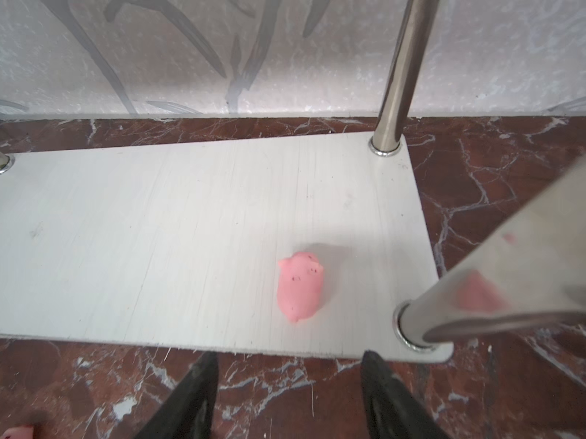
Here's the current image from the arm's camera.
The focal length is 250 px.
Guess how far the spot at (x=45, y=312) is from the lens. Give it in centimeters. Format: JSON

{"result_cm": 20.1}

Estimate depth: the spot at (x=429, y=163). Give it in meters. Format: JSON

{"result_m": 0.316}

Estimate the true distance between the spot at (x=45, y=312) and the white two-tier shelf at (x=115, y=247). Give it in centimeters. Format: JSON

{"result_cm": 6.9}

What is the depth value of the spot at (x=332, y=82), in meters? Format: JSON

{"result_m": 0.375}

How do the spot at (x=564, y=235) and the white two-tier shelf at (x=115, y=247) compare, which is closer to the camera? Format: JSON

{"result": "spot at (x=564, y=235)"}

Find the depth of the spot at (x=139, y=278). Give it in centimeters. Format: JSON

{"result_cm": 20.7}

